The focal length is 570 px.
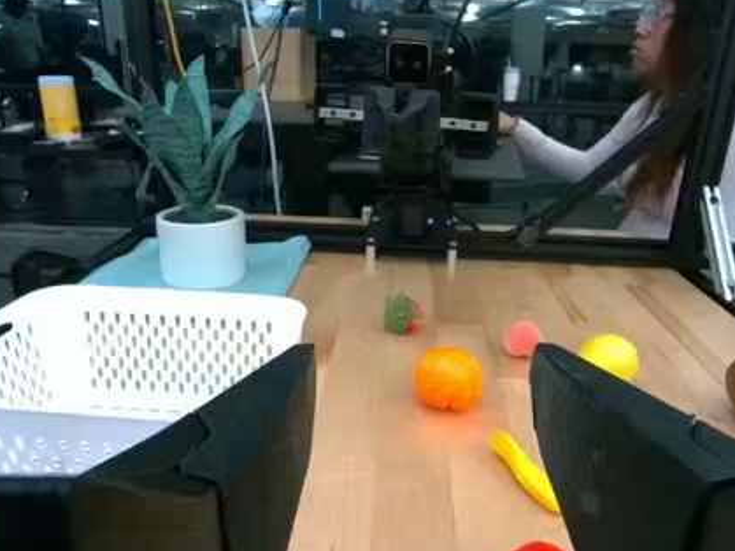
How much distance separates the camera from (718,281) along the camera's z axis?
26.18 inches

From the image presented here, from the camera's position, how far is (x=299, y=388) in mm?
87

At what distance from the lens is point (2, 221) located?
3.482 meters

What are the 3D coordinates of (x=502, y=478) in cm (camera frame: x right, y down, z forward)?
(8.5, 12.7, 35.6)

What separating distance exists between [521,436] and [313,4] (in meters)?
1.032

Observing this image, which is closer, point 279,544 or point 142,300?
point 279,544

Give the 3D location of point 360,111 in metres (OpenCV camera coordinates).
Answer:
(-0.007, -0.168, 0.580)

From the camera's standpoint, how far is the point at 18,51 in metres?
3.130

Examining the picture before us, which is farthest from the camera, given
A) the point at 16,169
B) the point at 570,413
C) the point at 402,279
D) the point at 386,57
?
the point at 16,169

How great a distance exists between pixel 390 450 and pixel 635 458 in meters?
0.325

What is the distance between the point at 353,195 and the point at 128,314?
2.344 feet

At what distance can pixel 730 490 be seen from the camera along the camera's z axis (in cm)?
5.6

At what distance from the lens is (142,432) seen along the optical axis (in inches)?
10.35

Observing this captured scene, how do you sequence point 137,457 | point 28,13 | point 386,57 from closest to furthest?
point 137,457 < point 386,57 < point 28,13

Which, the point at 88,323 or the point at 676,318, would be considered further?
the point at 676,318

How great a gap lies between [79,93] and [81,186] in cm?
145.7

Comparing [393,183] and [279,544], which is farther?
[393,183]

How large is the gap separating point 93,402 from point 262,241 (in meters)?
0.397

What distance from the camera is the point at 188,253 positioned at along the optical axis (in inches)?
24.07

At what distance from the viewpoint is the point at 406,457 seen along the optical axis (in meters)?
0.372

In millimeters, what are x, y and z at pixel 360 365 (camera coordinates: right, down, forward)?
(-6, 77, 485)

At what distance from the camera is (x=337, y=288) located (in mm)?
646

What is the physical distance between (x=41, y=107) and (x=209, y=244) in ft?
6.565
